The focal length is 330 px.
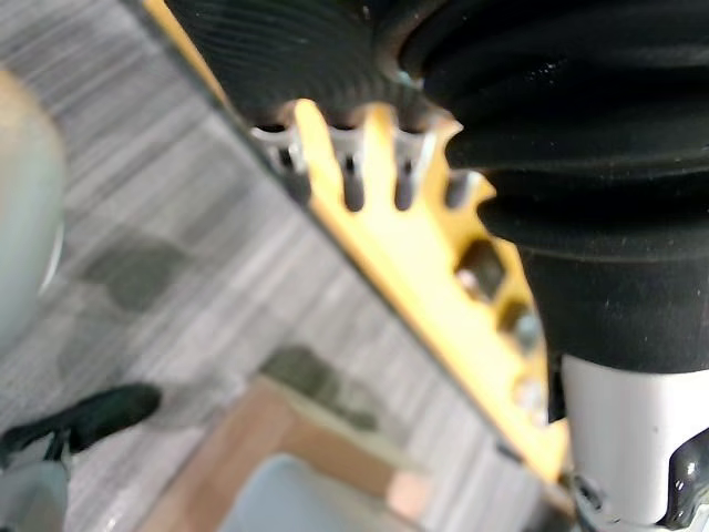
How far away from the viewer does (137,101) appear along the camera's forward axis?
482mm

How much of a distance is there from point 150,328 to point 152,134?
0.947 ft

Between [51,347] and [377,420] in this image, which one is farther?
[377,420]

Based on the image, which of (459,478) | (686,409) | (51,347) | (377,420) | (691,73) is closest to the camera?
(691,73)

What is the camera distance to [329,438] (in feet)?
1.618

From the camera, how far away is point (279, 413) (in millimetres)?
522

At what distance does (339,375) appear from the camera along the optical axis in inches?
28.63

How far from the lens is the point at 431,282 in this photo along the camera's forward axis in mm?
595

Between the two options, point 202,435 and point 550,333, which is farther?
point 202,435

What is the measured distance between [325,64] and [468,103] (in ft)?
0.102

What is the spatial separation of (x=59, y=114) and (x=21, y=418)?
0.397m

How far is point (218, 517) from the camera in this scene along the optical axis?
1.490ft

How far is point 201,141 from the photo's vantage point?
0.532m

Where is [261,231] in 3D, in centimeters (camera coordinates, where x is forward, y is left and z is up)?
(59.7, 18.3, 7.8)

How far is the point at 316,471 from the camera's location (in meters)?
0.453

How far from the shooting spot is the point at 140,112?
485 mm

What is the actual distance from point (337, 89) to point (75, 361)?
570 millimetres

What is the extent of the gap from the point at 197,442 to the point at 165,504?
0.093m

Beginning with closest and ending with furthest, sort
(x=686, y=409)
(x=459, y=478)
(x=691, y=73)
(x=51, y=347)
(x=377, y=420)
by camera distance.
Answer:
(x=691, y=73), (x=686, y=409), (x=51, y=347), (x=377, y=420), (x=459, y=478)

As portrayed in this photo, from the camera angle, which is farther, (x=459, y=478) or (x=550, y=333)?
(x=459, y=478)

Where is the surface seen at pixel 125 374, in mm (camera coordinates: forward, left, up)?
(495, 352, -146)

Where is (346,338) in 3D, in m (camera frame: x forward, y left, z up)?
(0.728, 0.040, -0.138)

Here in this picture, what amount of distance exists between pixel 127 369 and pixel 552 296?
0.589 meters
